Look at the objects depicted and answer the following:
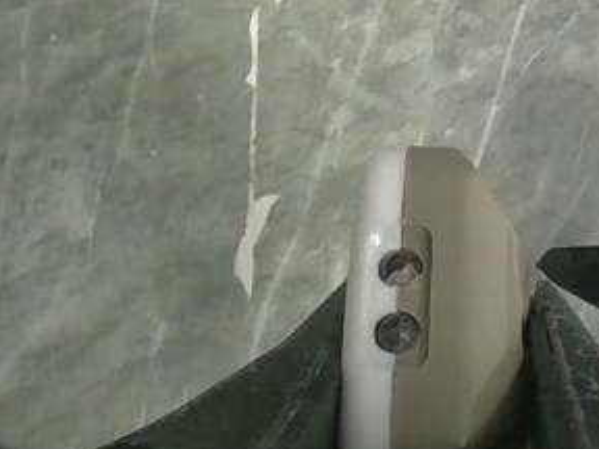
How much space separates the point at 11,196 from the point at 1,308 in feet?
0.090

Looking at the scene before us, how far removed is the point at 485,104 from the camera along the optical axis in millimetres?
348

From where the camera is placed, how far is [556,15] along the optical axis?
0.368m

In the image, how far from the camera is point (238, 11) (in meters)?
0.261

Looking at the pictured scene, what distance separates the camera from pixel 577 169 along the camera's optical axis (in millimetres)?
406

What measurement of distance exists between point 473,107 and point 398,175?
0.238 meters

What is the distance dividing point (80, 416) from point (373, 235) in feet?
0.549

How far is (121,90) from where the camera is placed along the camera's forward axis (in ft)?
0.797

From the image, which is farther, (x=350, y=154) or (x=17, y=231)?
(x=350, y=154)

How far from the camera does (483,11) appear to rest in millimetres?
334

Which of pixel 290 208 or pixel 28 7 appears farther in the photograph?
pixel 290 208

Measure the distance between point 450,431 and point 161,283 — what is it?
0.172m

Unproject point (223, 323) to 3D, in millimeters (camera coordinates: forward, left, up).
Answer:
(283, 21, -29)

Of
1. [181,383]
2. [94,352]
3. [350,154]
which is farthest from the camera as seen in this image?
[350,154]

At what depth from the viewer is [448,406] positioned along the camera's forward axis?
102 mm

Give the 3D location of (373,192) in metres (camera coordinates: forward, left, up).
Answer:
(0.115, -0.010, 0.004)

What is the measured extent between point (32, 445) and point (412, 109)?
0.160m

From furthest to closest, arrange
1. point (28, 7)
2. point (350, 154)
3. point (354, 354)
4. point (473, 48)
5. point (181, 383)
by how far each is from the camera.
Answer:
point (473, 48) → point (350, 154) → point (181, 383) → point (28, 7) → point (354, 354)

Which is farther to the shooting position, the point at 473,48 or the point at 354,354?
the point at 473,48

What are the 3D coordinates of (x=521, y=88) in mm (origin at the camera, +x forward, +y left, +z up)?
(362, -92, 57)

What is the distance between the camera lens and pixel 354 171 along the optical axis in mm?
307

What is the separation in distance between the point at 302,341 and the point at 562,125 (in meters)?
0.305

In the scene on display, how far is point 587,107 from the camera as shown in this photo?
400 millimetres
